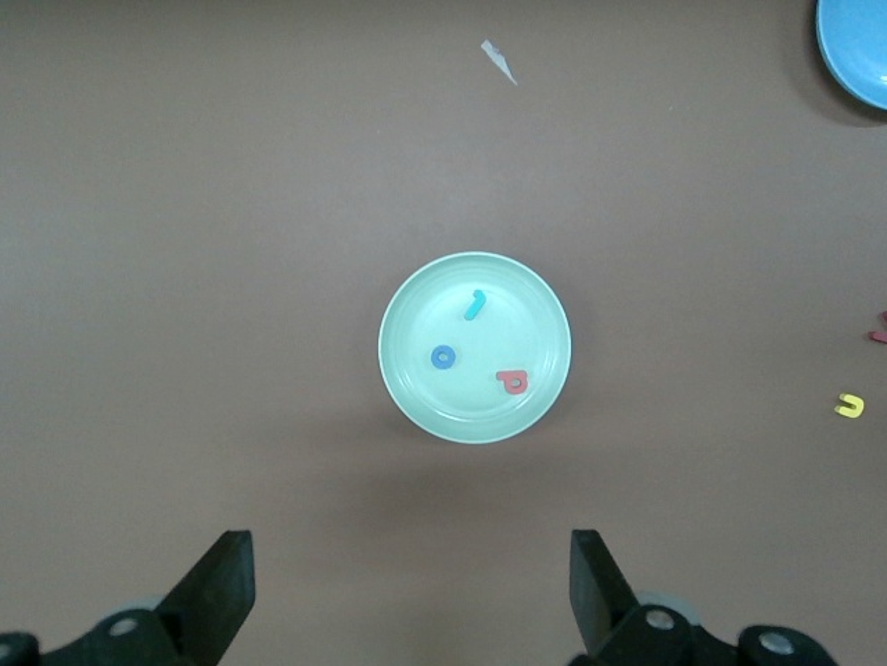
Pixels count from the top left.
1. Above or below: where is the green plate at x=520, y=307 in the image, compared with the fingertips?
above
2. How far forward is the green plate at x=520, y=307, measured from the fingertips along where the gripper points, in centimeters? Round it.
40
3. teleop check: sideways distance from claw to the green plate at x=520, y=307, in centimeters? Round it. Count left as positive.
-9
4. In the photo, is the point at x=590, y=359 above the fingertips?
yes
